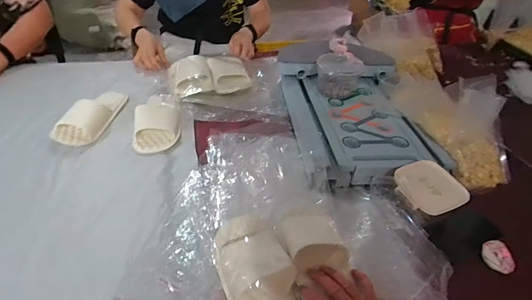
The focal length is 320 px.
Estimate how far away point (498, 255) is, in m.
0.53
